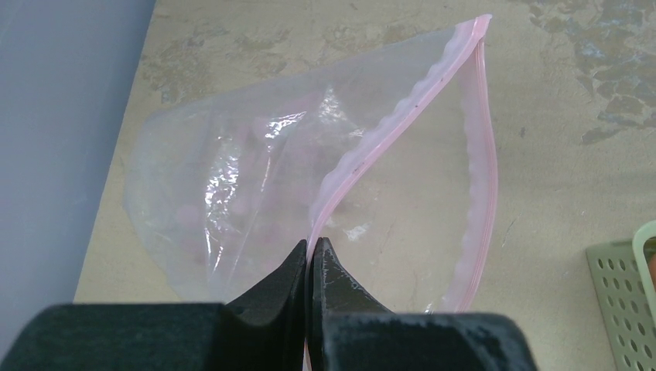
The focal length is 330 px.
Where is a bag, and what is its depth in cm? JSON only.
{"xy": [251, 158], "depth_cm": 37.7}
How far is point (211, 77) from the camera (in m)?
0.415
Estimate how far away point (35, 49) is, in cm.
35.6
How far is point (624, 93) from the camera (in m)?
0.316
